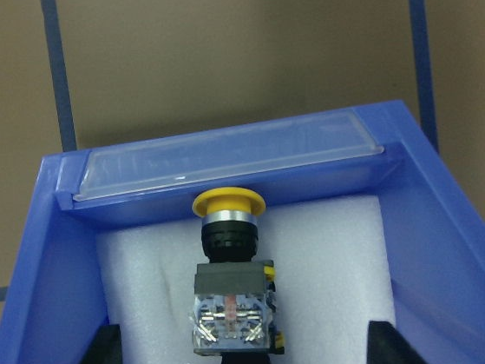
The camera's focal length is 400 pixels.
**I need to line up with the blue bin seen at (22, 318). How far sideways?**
Left 9 centimetres.

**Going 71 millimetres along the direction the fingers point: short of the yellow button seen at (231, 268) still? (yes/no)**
No.

